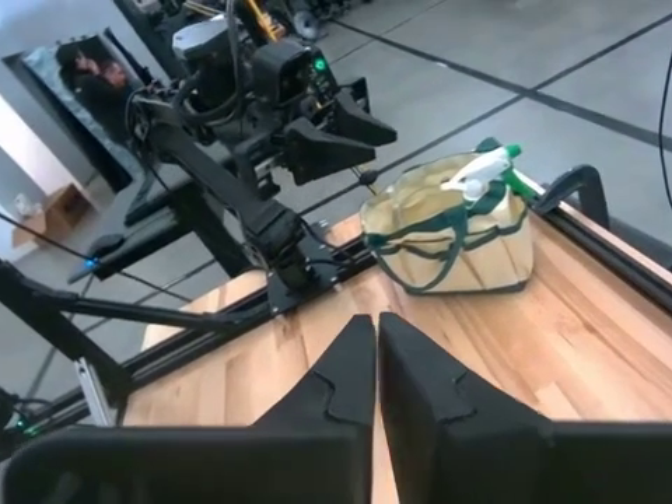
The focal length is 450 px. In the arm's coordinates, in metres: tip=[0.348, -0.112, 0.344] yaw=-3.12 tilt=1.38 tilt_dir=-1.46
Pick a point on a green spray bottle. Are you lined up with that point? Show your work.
Green spray bottle: at (483, 171)
Going straight down, the gripper lands: below the picture
Offset right in the picture ≈ 0.093 m
Offset up in the picture ≈ 0.397 m
Picture right, in the arm's axes = (cos(yaw), sin(yaw)) = (cos(-3.12), sin(-3.12)) = (-1.000, -0.022)
Picture up, in the arm's axes = (-sin(yaw), cos(yaw)) = (0.022, -1.000)
Move = offset right × picture right + offset up × picture up = 0.093 × (-1.000, -0.022) + 0.397 × (0.022, -1.000) = (-0.084, -0.399) m
New position = tip + move = (0.348, -0.112) + (-0.084, -0.399) = (0.264, -0.511) m
Length of the move = √((-0.084)² + (-0.399)²) = 0.408 m
Lined up (within 0.02 m)? 0.408 ≥ 0.02, so no
